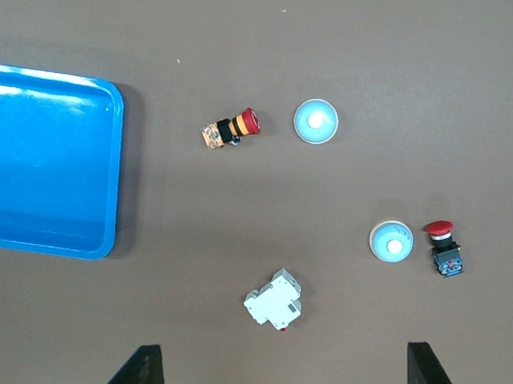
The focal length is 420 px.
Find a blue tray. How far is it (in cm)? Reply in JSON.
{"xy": [43, 130], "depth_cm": 61.4}
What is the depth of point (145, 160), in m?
0.62
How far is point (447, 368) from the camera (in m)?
0.66
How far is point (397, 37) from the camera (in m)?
0.59
